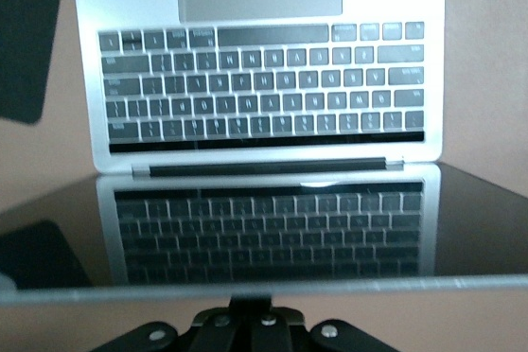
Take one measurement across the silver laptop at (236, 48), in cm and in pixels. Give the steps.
Real span ≈ 30.0 cm
Endpoints: (81, 48), (443, 48)
Span in pixels = 443 - 81 = 362 px
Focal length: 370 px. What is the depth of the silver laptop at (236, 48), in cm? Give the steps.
Distance from the camera = focal length * real span / span in pixels = 370 * 30.0 / 362 = 30.7 cm
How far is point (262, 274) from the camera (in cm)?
15.2
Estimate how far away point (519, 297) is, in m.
0.34
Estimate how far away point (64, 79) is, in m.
0.31
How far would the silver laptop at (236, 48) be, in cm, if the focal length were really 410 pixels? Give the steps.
Distance from the camera = focal length * real span / span in pixels = 410 * 30.0 / 362 = 34.0 cm
